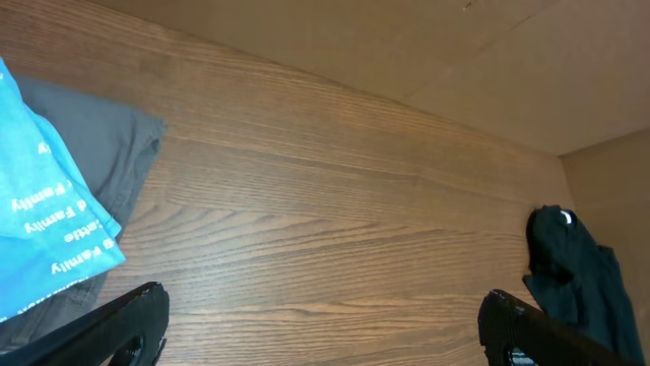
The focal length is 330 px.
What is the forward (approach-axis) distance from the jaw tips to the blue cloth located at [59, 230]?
It's 15.4 cm.
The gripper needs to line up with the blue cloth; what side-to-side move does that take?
22.1 cm left, roughly.
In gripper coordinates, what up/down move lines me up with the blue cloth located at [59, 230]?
Move the gripper 8.1 cm down.
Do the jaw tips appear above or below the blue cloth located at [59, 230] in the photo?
In the photo, the jaw tips are below the blue cloth located at [59, 230].
